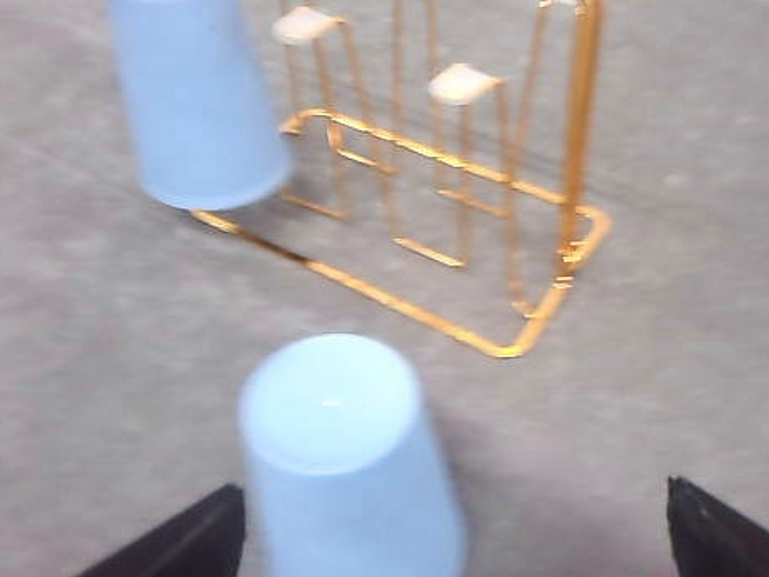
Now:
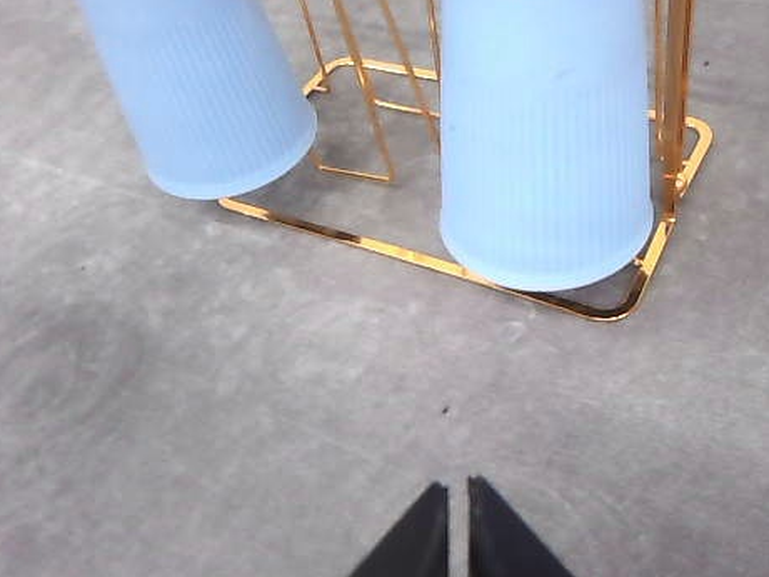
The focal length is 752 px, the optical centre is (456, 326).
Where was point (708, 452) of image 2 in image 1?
[558, 466]
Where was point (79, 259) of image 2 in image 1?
[61, 240]
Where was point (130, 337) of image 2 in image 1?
[100, 314]
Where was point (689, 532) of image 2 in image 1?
[533, 523]
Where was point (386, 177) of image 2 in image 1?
[339, 214]
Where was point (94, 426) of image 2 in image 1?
[59, 382]
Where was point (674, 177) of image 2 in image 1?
[564, 253]
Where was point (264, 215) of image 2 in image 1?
[231, 229]
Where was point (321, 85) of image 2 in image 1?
[294, 129]
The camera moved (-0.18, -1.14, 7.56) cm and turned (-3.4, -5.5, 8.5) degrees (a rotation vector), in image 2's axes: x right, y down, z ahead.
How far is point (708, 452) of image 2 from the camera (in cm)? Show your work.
Same point in image 1: (558, 466)
Lens distortion: small
Without the rotation = (558, 466) rotated by (3.4, 5.5, -8.5) degrees = (648, 401)
Parallax in x = 648 − 708 = -60 px
Pixels from centre = 648 − 456 = 192 px
Depth = (focal length × move right − pixels from centre × move ahead) / parallax = (752 × (-0.18) − 192 × 7.56) / (-60) = (-135.36 − 1451.52) / (-60) = -1586.88 / (-60) = 26.4 cm
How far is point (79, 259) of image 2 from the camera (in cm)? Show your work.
Same point in image 1: (61, 240)
Lens distortion: small
Without the rotation = (61, 240) rotated by (3.4, 5.5, -8.5) degrees = (136, 252)
Parallax in x = 136 − 79 = 57 px
Pixels from centre = 136 − 456 = -320 px
Depth = (focal length × move right − pixels from centre × move ahead) / parallax = (752 × (-0.18) − (-320) × 7.56) / 57 = (-135.36 − (-2419.2)) / 57 = 2283.84 / 57 = 40.1 cm
